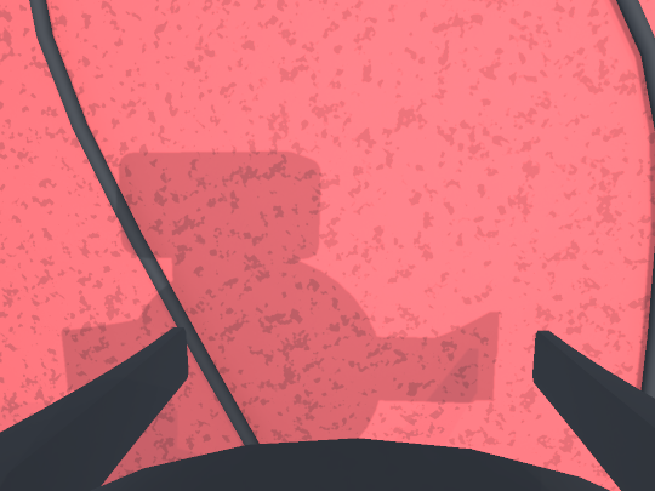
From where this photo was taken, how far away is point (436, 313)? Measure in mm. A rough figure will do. Point (436, 313) sits about 135 millimetres away.
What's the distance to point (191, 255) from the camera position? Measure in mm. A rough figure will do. It's 141 millimetres away.
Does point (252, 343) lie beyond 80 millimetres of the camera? Yes.
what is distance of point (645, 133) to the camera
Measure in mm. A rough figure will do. 119 millimetres, roughly.
